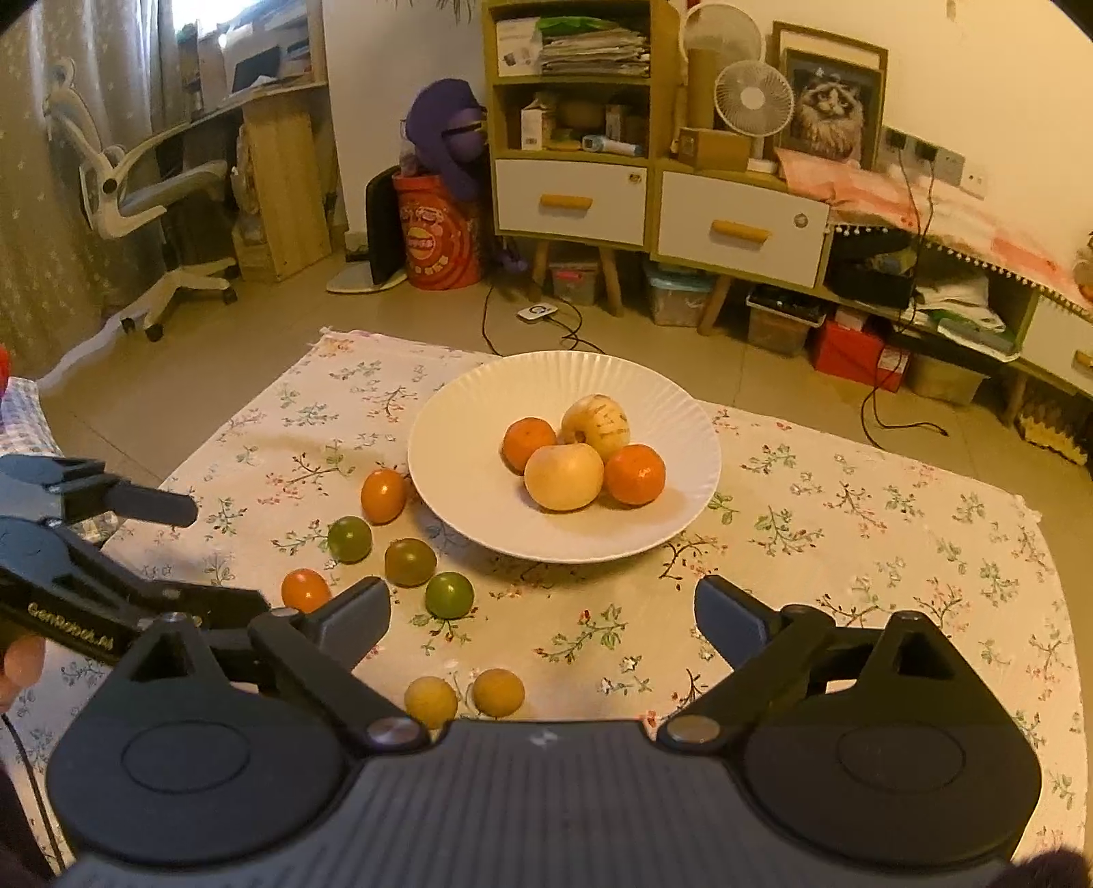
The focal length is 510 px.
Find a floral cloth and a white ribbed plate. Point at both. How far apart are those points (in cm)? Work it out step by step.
Floral cloth: pixel (855, 531), depth: about 31.0 cm
White ribbed plate: pixel (461, 476), depth: about 33.5 cm
Difference across the image: about 28.0 cm
Depth difference = 33.5 - 31.0 = 2.5 cm
Straight-line distance = sqrt(difference across the image^2 + depth difference^2) = sqrt(28.0^2 + 2.5^2) = 28.1 cm
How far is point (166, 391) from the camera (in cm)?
110.2
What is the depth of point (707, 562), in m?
0.297
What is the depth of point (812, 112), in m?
0.852
